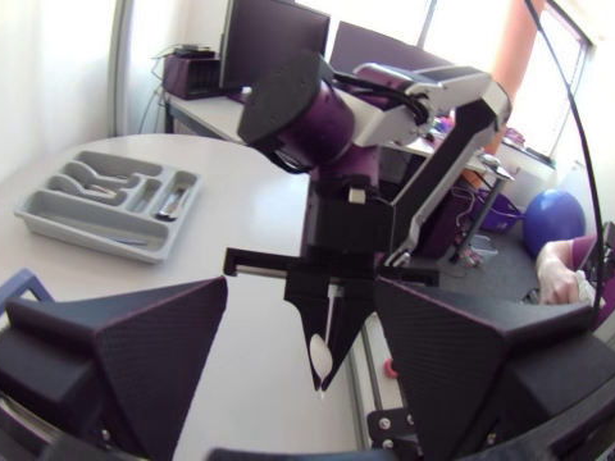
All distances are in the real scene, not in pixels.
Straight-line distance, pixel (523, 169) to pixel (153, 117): 348.2 centimetres.
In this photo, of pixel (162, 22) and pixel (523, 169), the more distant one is pixel (523, 169).
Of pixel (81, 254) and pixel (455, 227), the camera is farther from pixel (455, 227).
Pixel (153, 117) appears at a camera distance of 131.5 centimetres.
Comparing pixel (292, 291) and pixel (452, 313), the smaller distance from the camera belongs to pixel (452, 313).
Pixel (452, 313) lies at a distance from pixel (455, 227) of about 182.8 centimetres.
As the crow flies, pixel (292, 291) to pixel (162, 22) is 174.7 centimetres.
